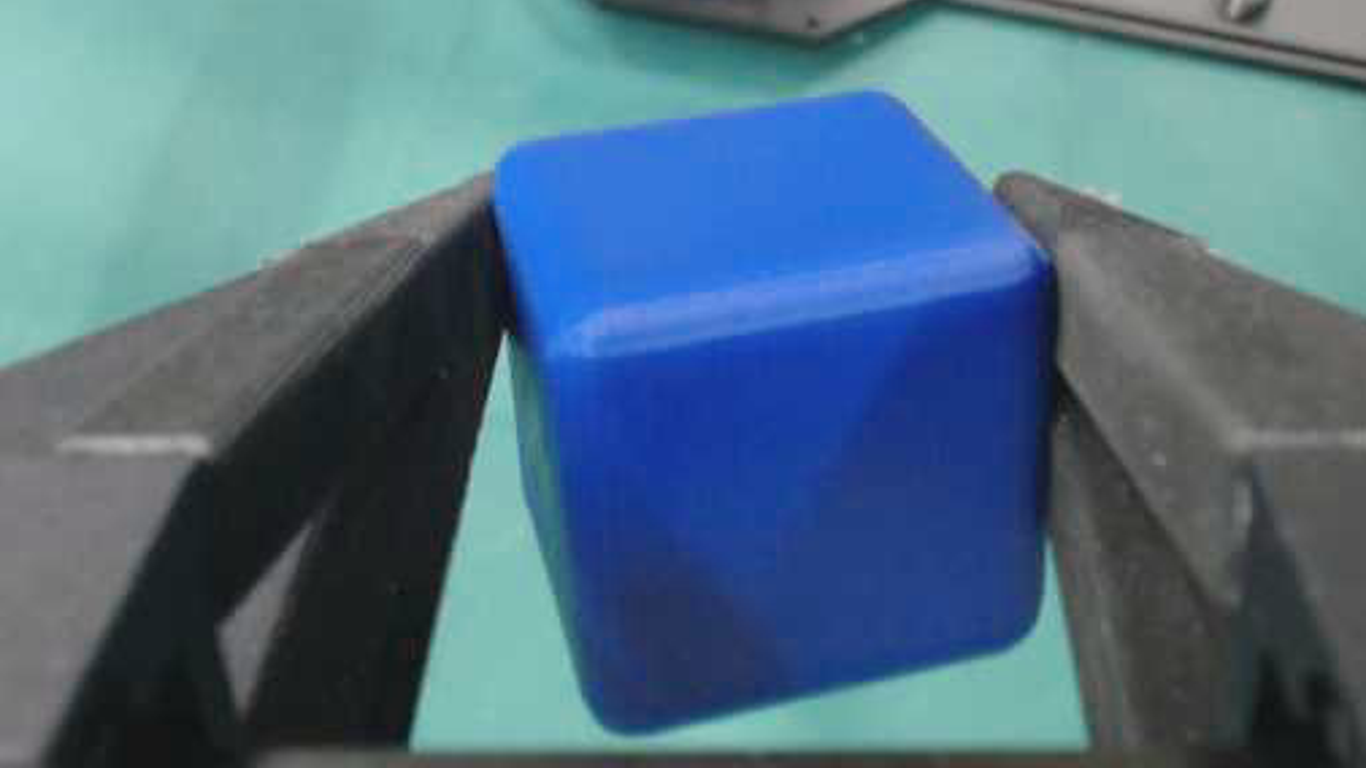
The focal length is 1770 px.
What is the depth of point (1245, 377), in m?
0.098
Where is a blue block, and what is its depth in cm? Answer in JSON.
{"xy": [785, 333], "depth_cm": 12.6}
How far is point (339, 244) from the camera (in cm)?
12.7
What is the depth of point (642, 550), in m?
0.129
